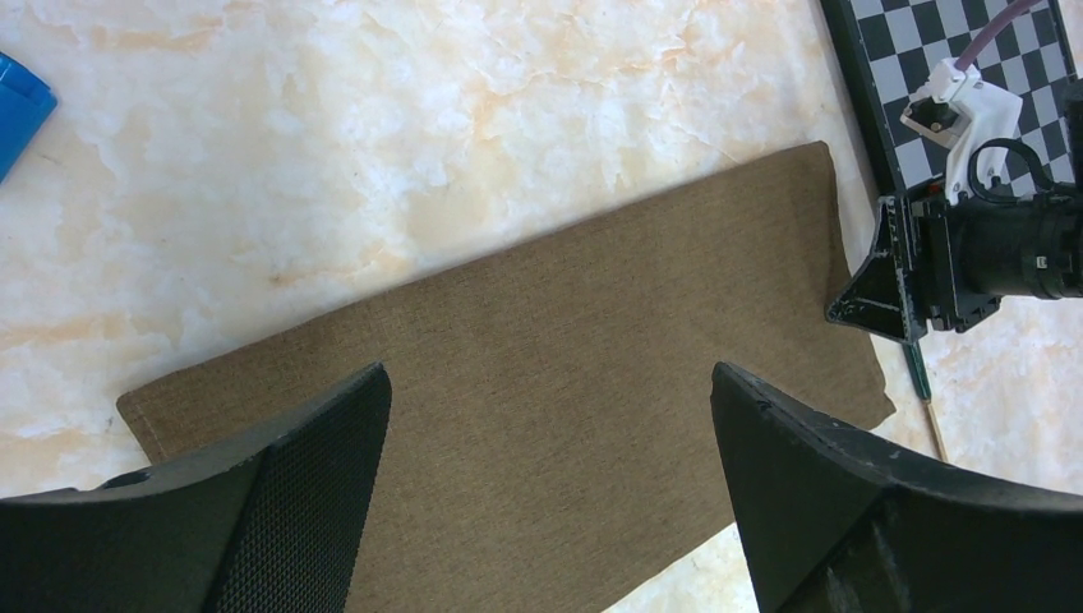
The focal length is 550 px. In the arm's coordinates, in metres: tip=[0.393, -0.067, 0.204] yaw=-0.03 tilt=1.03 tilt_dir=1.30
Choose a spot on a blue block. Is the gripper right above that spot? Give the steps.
Blue block: pixel (28, 101)
Going straight down, the gripper lands at: (430, 373)
Error right in the image ≈ -0.183 m
Error up in the image ≈ 0.117 m
Image right, in the arm's axes = (cos(yaw), sin(yaw)) = (cos(-0.03), sin(-0.03)) = (1.000, -0.030)
Image up, in the arm's axes = (-sin(yaw), cos(yaw)) = (0.030, 1.000)
Move = error right × image right + error up × image up = -0.183 × (1.000, -0.030) + 0.117 × (0.030, 1.000) = (-0.179, 0.122) m
New position = tip + move = (0.393, -0.067) + (-0.179, 0.122) = (0.214, 0.055) m
Distance to move = √((-0.179)² + 0.122²) = 0.217 m
Lined up (within 0.02 m)? 0.217 ≥ 0.02, so no
